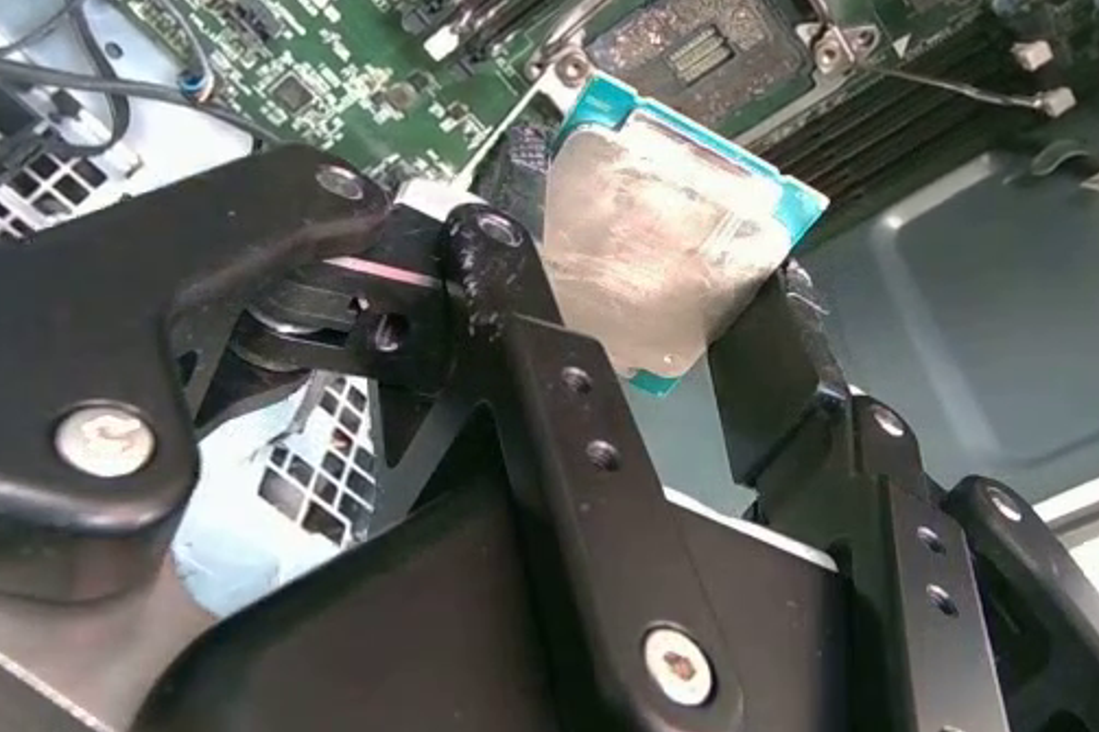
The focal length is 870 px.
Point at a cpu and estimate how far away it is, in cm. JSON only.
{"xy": [663, 243], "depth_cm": 14.3}
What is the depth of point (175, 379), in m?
0.068
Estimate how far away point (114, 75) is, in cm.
29.1
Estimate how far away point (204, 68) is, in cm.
27.9
